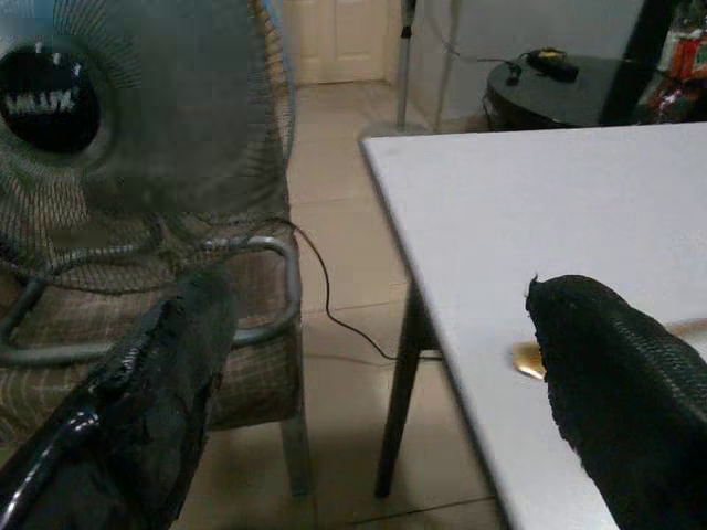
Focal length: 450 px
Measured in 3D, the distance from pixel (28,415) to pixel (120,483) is 61.8 cm.
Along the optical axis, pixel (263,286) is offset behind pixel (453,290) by 34.8 cm.
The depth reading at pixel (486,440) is 22.9 cm.
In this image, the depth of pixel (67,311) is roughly 61.8 cm.
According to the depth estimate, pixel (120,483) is 6.1 cm from the camera.
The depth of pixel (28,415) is 53.8 cm.
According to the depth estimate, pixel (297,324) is 63.9 cm from the camera.
